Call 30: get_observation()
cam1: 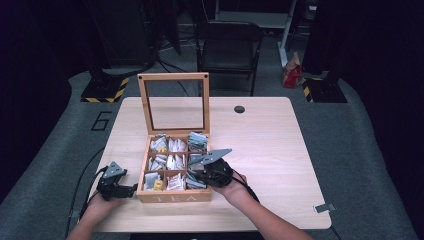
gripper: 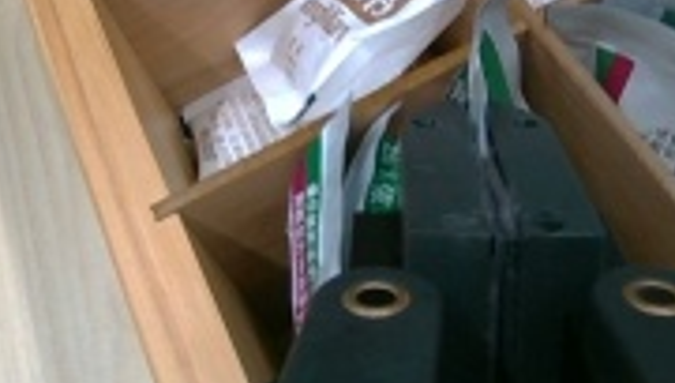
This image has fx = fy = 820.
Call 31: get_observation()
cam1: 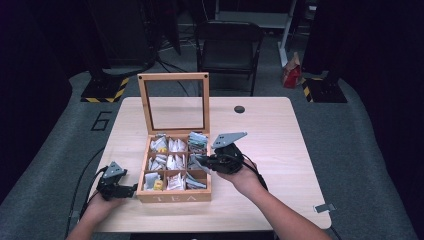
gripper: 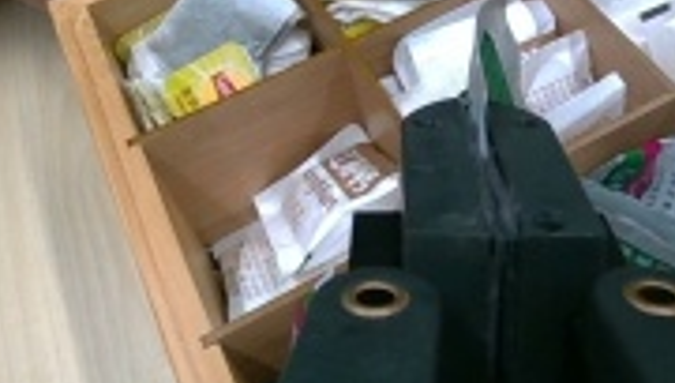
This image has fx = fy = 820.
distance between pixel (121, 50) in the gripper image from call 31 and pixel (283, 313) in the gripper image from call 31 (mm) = 136
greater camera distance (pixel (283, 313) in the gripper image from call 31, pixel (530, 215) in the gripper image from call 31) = pixel (283, 313) in the gripper image from call 31
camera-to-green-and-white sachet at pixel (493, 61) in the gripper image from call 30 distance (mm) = 133
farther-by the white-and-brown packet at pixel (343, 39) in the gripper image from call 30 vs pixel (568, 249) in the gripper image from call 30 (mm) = 86
